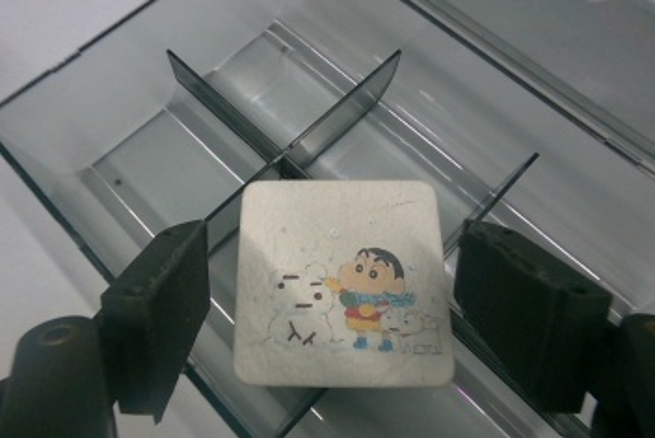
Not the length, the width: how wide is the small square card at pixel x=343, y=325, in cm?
4.8 centimeters

